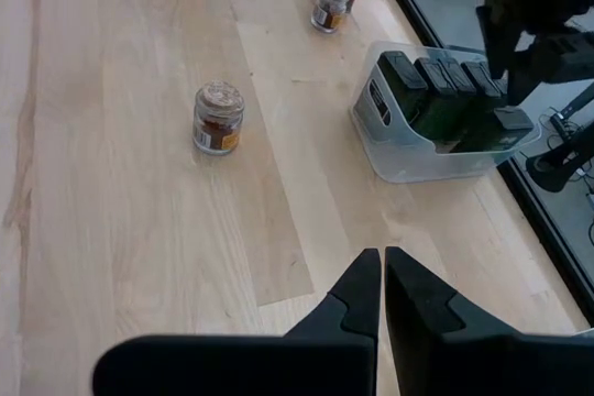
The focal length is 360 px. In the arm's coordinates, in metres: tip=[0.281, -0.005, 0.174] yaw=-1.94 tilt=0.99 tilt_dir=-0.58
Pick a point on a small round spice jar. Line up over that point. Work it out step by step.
Small round spice jar: at (218, 97)
Where the gripper would land: (282, 364)
Offset right in the image ≈ -0.083 m
Offset up in the image ≈ 0.188 m
Image right, in the arm's axes = (cos(yaw), sin(yaw)) = (cos(-1.94), sin(-1.94)) = (-0.361, -0.933)
Image up, in the arm's axes = (-sin(yaw), cos(yaw)) = (0.933, -0.361)
Move = offset right × image right + offset up × image up = -0.083 × (-0.361, -0.933) + 0.188 × (0.933, -0.361) = (0.205, 0.010) m
New position = tip + move = (0.281, -0.005) + (0.205, 0.010) = (0.486, 0.005) m
Distance to move = √(0.205² + 0.010²) = 0.205 m
Lined up before the move (within 0.02 m)? 0.205 ≥ 0.02, so no
